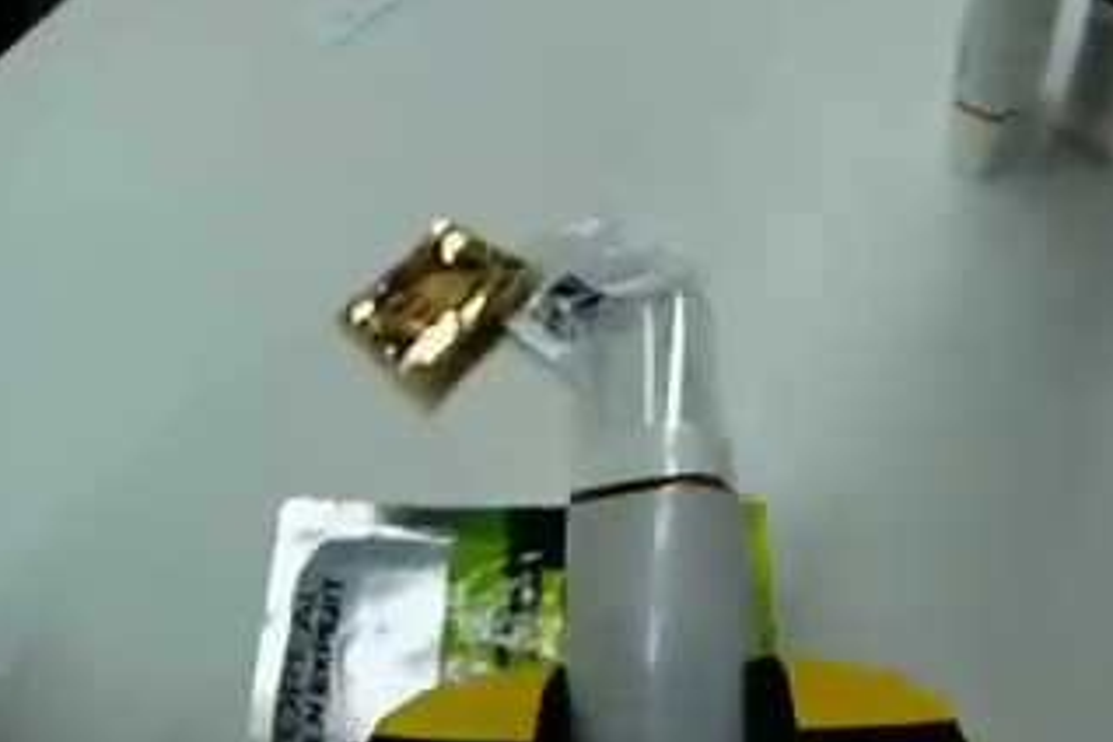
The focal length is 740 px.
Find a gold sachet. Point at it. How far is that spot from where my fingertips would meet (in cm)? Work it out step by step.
Where the fingertips would meet: pixel (598, 606), depth ~ 12.4 cm
Gold sachet: pixel (432, 316), depth ~ 27.9 cm
Forward = object depth - fingertip depth = 27.9 - 12.4 = 15.5 cm
Right of the fingertips ~ -6.7 cm
Down from the fingertips ~ -5.2 cm
Total distance = sqrt(forward**2 + right**2 + down**2) = sqrt(15.5**2 + (-6.7)**2 + (-5.2)**2) = 17.7 cm
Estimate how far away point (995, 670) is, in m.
0.174
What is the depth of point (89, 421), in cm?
27.6
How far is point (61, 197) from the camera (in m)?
0.397
